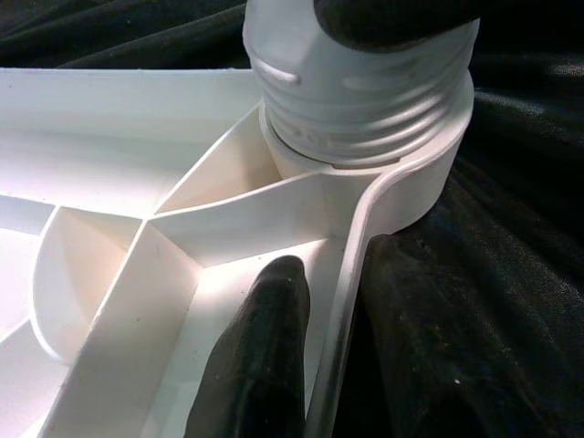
In terms of depth, which comes first from the camera: the spot at [132, 26] or the corner socket seen at [429, 173]? The corner socket seen at [429, 173]
Check whether the distance from the camera to the spot at [58, 352] is below 20 cm. (yes/no) Yes
Can you tell how far the spot at [265, 83] is from the camera? Approximately 8.2 cm
Tell me which of the spot at [159, 276] and the spot at [518, 302] is more distant from the lens. The spot at [159, 276]
How far is the spot at [226, 180] from me, looking through this camera? Approximately 13.4 cm
How far does the camera sit from the spot at [566, 140]? Approximately 11.0 cm
How far apart, point to point, are the spot at [566, 140] and the corner socket seen at [429, 173]? Approximately 5.1 cm
